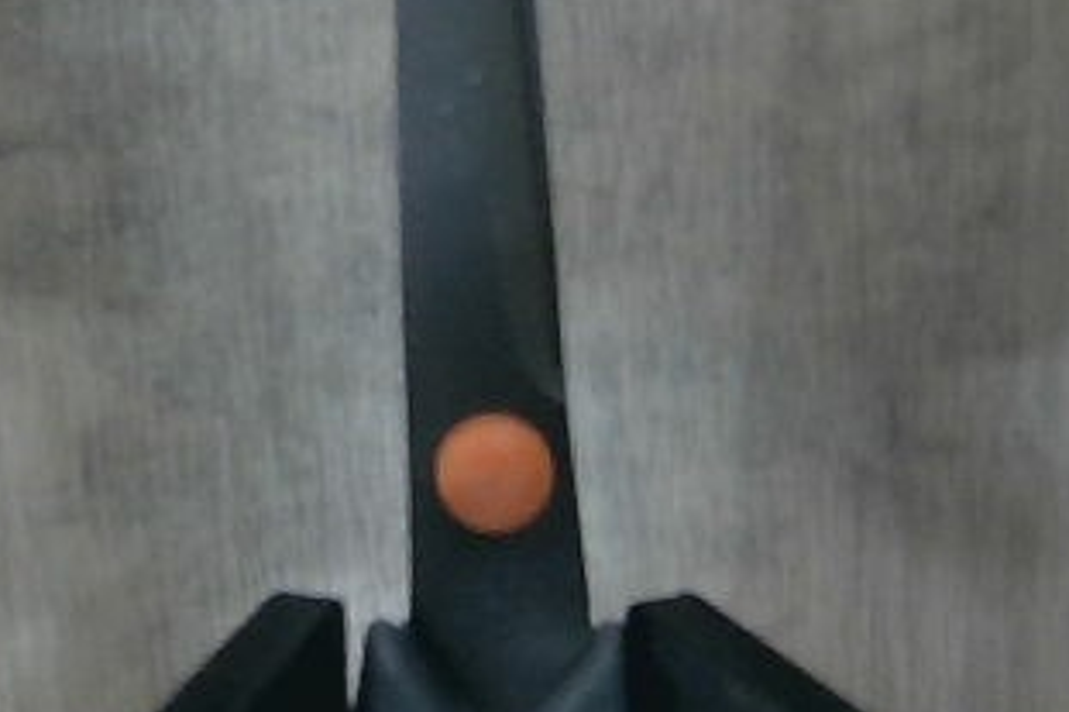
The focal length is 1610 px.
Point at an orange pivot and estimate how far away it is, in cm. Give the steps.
Position in the image: (493, 459)
Edges: (434, 474), (555, 474)
Size in pixels = 555 - 434 = 121 px
Actual size ≈ 1.0 cm
Distance = focal length · actual size / size in pixels = 1610 · 1.0 / 121 = 13.3 cm
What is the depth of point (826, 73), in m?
0.197
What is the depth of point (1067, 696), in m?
0.206
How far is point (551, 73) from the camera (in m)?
0.197
